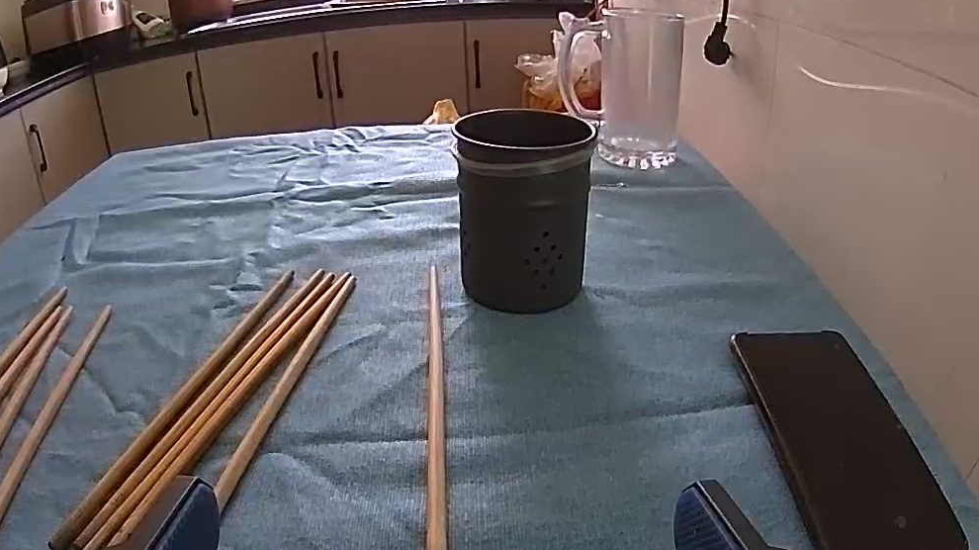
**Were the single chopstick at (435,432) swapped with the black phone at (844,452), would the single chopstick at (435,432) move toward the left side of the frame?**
No

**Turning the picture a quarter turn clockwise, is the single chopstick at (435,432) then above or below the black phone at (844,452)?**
Above

